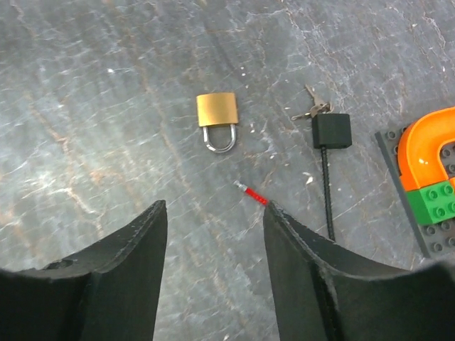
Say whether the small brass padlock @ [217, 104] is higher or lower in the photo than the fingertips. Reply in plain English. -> In the photo, the small brass padlock @ [217, 104] appears higher than the fingertips.
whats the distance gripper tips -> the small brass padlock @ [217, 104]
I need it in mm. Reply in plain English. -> approx 161 millimeters
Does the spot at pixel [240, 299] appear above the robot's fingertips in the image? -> no
